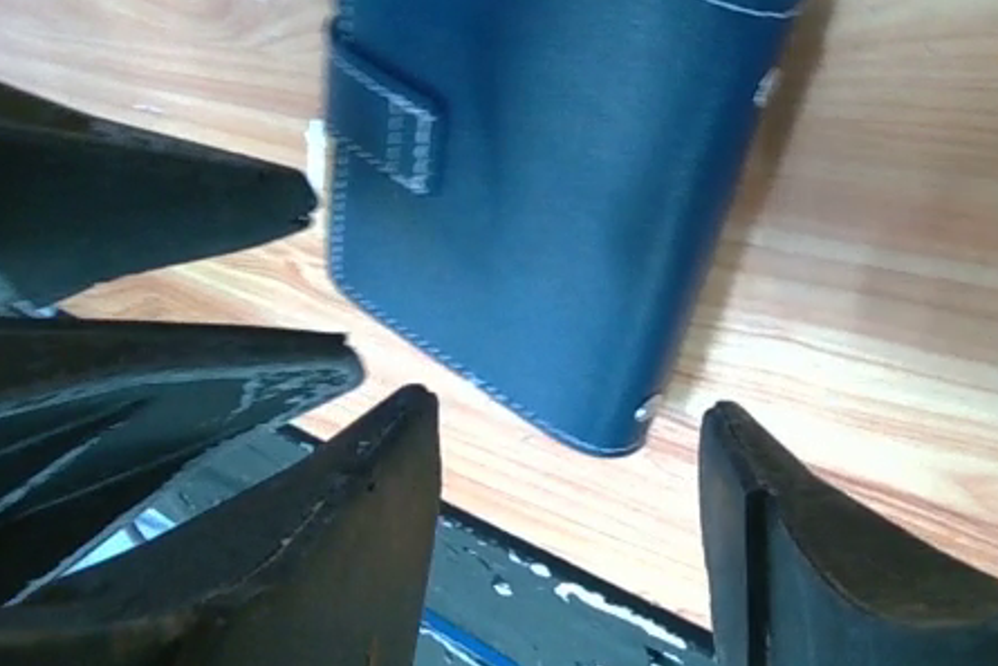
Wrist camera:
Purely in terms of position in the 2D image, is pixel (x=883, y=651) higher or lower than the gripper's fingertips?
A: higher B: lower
B
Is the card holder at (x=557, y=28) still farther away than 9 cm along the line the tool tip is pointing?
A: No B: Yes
A
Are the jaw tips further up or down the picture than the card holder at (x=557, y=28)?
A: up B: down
B
